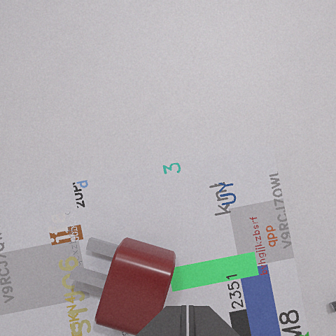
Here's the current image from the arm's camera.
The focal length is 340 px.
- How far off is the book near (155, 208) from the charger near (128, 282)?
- around 4.7 cm
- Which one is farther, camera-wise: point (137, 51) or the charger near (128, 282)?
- point (137, 51)
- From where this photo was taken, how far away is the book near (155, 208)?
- around 19.5 cm
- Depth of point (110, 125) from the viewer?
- around 21.7 cm
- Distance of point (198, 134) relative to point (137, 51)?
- around 6.4 cm
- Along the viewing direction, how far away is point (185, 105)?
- around 21.5 cm
